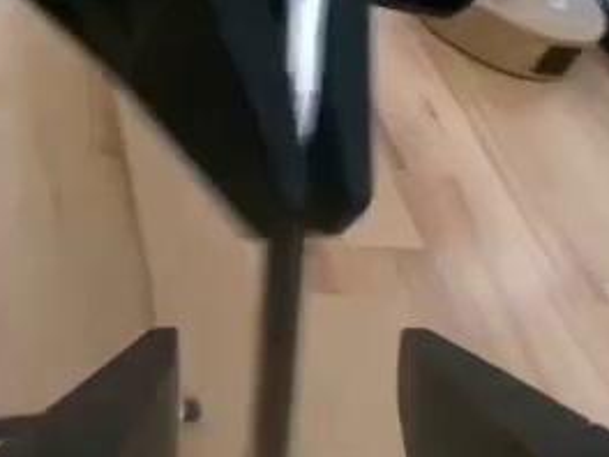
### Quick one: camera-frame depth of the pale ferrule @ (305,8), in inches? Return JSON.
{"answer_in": 4}

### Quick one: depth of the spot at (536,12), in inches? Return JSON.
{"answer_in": 20}

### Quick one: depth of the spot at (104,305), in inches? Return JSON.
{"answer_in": 10}

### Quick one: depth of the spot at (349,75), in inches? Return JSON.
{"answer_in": 4}

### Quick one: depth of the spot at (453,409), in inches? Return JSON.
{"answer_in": 4}

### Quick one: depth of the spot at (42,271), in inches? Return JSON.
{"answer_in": 10}

